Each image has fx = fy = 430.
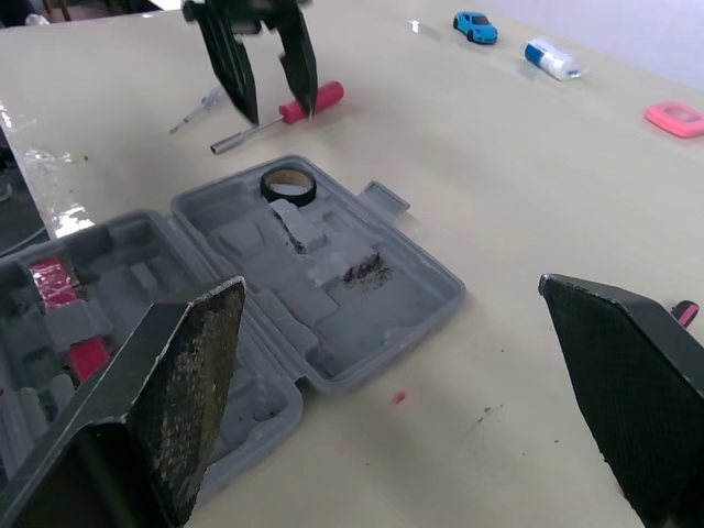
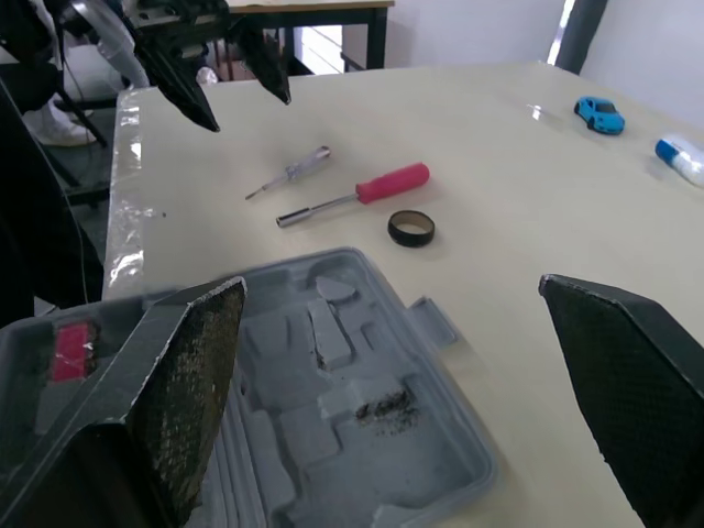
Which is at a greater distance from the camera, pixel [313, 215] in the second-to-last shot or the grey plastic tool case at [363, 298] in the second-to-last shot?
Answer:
Pixel [313, 215] in the second-to-last shot.
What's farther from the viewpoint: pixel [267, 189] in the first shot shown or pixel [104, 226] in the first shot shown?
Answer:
Pixel [267, 189] in the first shot shown.
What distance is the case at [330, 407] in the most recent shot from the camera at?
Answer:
243 millimetres.
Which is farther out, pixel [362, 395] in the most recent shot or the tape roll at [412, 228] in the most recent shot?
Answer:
The tape roll at [412, 228] in the most recent shot.
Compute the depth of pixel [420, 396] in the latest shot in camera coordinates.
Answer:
249 millimetres.
